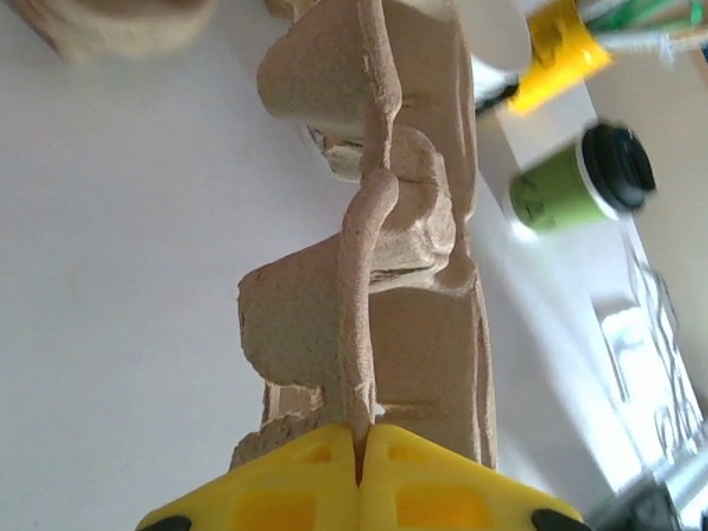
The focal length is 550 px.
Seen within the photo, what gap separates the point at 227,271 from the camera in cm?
35.1

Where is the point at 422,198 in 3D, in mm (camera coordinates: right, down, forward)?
(17, -16, 135)

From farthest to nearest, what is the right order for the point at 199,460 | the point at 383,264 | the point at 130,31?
the point at 199,460
the point at 130,31
the point at 383,264

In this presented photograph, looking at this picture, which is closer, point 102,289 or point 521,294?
point 102,289

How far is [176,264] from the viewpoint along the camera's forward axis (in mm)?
331

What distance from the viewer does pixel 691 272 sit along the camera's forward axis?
727mm

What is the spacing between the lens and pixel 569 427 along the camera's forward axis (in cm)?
51.9

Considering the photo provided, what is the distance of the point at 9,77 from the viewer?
0.300 metres

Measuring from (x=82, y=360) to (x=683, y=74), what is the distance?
30.31 inches

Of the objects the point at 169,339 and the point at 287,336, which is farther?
the point at 169,339

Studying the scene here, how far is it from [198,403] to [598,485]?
0.404 meters

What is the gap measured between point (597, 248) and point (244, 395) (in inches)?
18.75

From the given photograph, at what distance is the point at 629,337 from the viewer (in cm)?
62.8

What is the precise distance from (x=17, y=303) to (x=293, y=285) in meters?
0.229

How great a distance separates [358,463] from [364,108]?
0.260 feet

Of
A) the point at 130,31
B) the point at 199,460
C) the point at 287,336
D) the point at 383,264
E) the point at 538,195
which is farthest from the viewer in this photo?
the point at 538,195

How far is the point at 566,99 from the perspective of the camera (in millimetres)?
698

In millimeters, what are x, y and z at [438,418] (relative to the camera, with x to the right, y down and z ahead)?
(25, 46, 165)

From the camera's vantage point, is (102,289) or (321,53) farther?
(102,289)

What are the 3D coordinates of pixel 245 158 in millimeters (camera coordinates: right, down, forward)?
(-75, -75, 381)

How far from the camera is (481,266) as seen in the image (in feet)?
1.654

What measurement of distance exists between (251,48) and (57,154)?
0.560 ft

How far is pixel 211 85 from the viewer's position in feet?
1.245
